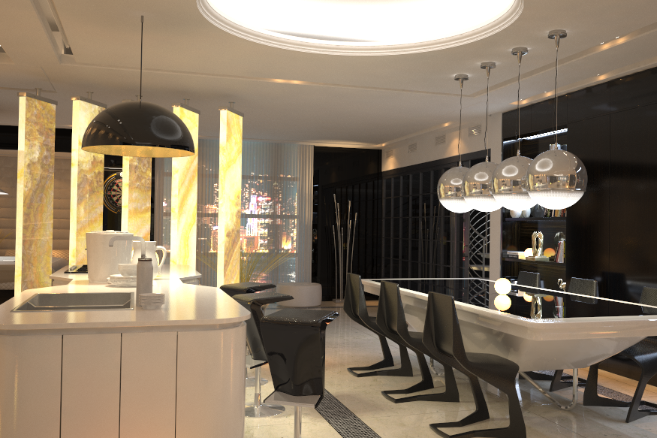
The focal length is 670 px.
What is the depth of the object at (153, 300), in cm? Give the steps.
Opposite edges: (138, 300), (164, 302)
True size ≈ 11.4 cm
Size in pixels = √((164 − 138)² + (302 − 300)²) = 26 px
Depth = focal length × true size / size in pixels = 670 × 11.4 / 26 = 293.8 cm
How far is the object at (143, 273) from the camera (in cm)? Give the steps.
Opposite edges: (145, 257), (144, 293)
True size ≈ 16.8 cm
Size in pixels = √((145 − 144)² + (293 − 257)²) = 36 px
Depth = focal length × true size / size in pixels = 670 × 16.8 / 36 = 312.7 cm
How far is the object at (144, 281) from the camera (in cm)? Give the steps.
Opposite edges: (141, 257), (140, 306)
True size ≈ 21.8 cm
Size in pixels = √((141 − 140)² + (306 − 257)²) = 49 px
Depth = focal length × true size / size in pixels = 670 × 21.8 / 49 = 298.1 cm
